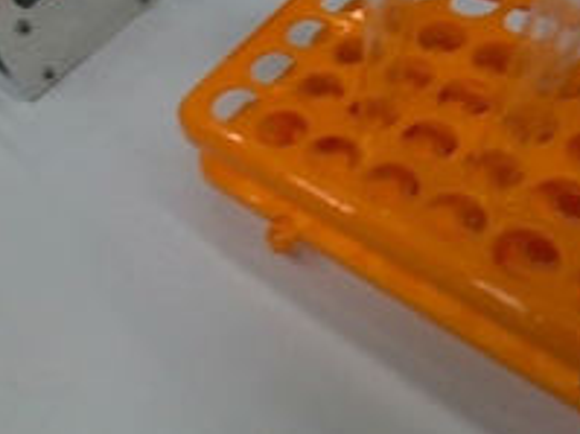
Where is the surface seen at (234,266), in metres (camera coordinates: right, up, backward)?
(-0.023, -0.020, -0.253)

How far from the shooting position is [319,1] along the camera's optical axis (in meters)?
0.261

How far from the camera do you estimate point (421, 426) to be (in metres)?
0.211

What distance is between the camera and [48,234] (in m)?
0.272

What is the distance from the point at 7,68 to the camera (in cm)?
30.1

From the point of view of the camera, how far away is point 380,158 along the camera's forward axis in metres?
0.213

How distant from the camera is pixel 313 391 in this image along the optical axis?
0.221 metres

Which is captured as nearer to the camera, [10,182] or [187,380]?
[187,380]

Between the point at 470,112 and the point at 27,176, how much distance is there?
20.0 centimetres

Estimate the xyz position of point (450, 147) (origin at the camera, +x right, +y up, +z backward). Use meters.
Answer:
(0.052, 0.023, -0.218)

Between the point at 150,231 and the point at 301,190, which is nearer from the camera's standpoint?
the point at 301,190

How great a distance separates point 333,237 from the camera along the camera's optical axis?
0.228 m

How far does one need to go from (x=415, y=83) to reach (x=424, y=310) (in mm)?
83

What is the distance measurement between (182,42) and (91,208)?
0.109m

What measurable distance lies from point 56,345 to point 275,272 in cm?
9.1

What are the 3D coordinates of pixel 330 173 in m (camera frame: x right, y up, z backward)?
(0.013, 0.015, -0.217)

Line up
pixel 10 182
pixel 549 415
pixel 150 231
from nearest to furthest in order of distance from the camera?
pixel 549 415
pixel 150 231
pixel 10 182

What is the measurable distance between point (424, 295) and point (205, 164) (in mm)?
99

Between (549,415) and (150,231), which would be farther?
(150,231)

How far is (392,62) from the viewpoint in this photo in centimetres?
20.5

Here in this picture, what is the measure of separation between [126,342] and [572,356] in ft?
0.495

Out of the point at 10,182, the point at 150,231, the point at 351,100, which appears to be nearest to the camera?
the point at 351,100

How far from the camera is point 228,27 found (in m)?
0.333
